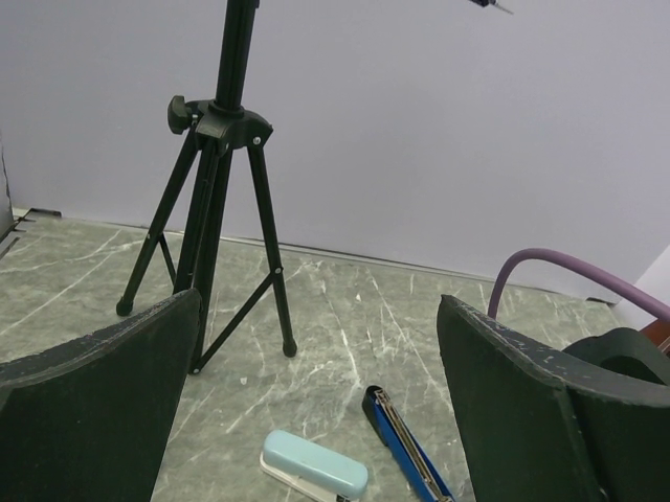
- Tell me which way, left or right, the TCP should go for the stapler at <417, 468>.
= right
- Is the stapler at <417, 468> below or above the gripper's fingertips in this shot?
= below
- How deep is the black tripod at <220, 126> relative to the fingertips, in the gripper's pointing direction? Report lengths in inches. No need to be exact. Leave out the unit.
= 7
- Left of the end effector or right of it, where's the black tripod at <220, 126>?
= left
